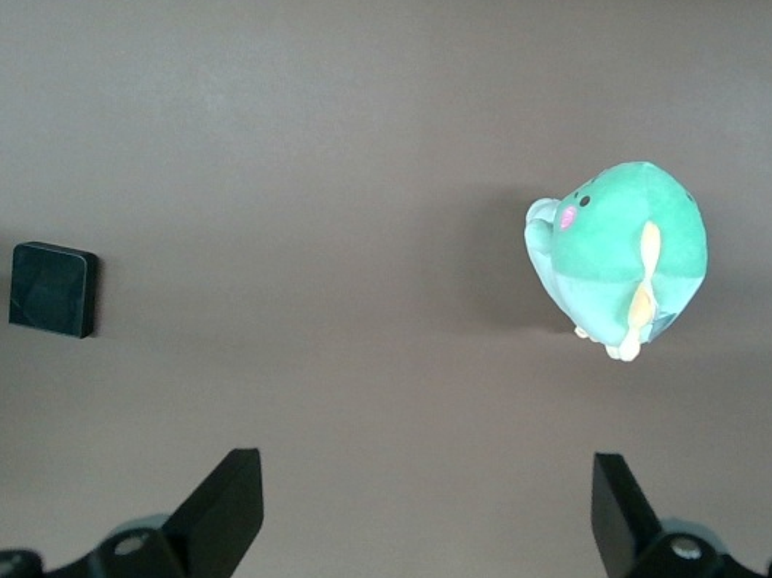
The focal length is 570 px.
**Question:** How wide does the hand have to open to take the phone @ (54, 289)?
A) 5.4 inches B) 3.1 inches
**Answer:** B

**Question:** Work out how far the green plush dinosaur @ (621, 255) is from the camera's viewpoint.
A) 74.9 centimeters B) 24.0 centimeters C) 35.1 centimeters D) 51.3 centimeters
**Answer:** C

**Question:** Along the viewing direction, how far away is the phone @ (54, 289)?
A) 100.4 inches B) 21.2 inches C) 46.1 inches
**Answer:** B

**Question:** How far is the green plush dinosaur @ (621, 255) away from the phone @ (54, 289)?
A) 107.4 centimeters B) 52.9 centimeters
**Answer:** B

